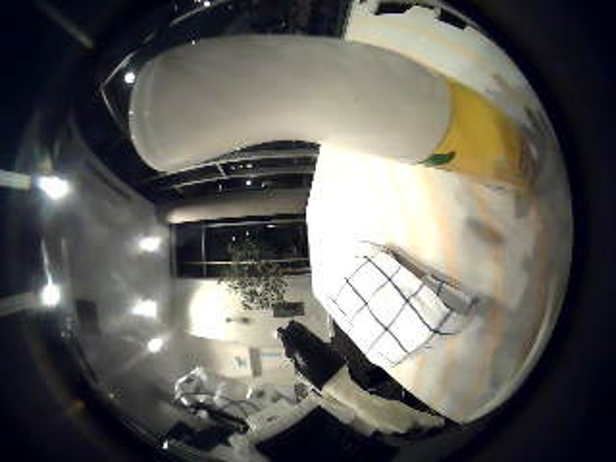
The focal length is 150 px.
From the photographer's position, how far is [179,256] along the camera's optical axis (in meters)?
3.155

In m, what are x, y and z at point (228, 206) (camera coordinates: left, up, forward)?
(1.567, 0.393, 2.746)

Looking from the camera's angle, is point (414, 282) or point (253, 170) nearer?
point (414, 282)

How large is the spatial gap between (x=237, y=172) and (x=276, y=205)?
97.6cm

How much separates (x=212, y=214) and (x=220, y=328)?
2.587m

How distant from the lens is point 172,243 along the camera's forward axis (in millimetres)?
3040

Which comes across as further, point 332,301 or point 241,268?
point 241,268

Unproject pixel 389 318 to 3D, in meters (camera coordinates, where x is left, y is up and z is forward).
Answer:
(-0.117, -0.128, 0.164)

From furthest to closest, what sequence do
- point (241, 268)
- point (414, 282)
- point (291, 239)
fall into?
point (291, 239)
point (241, 268)
point (414, 282)

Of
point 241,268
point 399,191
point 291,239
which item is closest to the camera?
point 399,191

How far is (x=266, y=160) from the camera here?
2.604 m

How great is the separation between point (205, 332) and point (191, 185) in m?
3.395

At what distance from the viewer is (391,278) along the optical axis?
7.77 inches

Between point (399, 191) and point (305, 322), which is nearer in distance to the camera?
point (399, 191)

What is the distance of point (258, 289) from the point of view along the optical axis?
2.256m

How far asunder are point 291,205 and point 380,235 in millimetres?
2718

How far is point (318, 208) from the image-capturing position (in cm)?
98.1

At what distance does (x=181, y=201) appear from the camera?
257.2 cm

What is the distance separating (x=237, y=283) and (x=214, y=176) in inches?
78.38

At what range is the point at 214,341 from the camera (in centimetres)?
246.5

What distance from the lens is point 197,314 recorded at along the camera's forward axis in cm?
262.3

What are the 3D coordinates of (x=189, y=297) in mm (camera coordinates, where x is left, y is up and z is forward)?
(2843, -1746, 2755)

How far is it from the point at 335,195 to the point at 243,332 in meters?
3.592
